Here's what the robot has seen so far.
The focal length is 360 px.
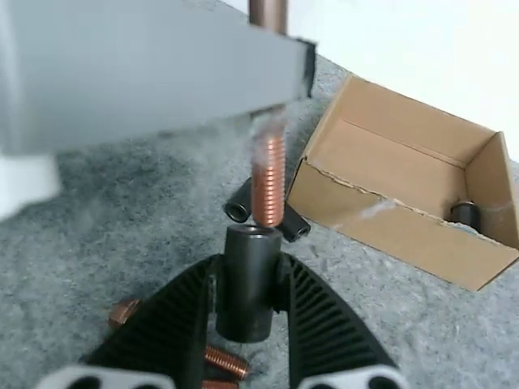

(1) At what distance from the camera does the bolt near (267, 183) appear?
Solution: 4.1 in
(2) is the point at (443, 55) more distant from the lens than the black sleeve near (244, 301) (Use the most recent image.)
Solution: Yes
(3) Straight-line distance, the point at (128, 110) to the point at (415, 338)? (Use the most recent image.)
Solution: 8.9 in
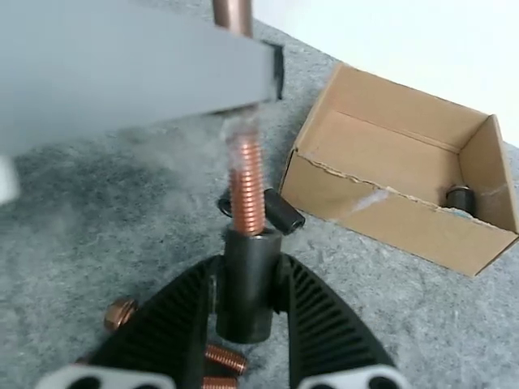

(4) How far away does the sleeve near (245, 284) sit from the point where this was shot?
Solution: 4.6 in
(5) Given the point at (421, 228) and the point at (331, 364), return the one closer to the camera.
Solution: The point at (331, 364)
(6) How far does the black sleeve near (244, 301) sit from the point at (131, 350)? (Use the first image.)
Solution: 1.7 in
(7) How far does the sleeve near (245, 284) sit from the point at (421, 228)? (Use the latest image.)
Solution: 6.5 in
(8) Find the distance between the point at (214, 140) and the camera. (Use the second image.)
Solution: 12.2 in
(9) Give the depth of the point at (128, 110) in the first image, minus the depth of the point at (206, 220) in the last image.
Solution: -7.8 in
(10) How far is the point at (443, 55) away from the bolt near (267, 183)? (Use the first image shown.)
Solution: 15.2 in
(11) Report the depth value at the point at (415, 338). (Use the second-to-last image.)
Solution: 8.8 in
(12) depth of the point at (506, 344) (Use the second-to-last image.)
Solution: 9.3 in
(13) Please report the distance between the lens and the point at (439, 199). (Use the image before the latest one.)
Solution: 12.7 in
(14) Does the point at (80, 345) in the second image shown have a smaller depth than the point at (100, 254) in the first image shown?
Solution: Yes
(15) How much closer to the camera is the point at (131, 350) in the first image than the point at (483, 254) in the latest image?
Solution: 6.4 in
